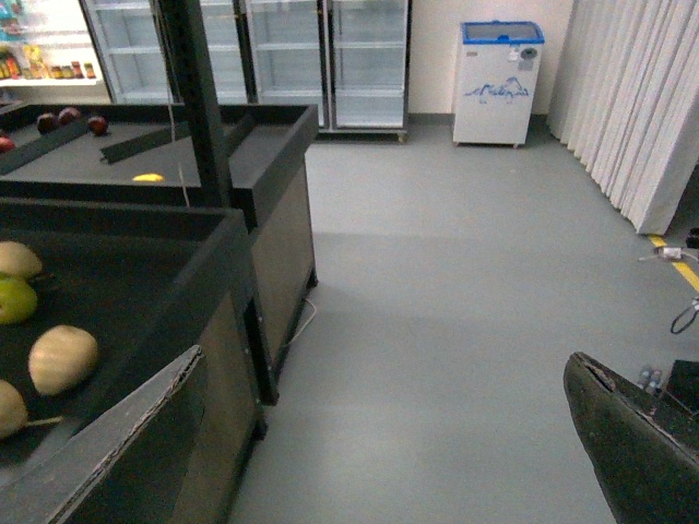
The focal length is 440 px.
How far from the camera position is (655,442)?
7.3 cm

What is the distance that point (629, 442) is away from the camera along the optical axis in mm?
79

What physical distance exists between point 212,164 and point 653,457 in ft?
2.99

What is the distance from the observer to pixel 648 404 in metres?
0.08

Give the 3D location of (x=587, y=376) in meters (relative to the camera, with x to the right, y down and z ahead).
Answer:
(0.050, 0.023, 0.091)

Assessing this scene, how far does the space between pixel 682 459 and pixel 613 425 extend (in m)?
0.01

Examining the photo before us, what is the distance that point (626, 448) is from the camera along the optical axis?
3.15 inches

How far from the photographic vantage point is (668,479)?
7.1cm

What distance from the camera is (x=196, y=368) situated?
9.2cm

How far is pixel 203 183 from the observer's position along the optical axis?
0.91 m

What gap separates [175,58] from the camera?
2.580ft

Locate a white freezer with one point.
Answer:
(497, 82)

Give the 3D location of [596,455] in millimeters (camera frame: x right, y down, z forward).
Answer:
(51, 39, 88)

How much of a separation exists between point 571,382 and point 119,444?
91 mm

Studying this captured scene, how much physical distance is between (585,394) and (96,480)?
9.2 cm
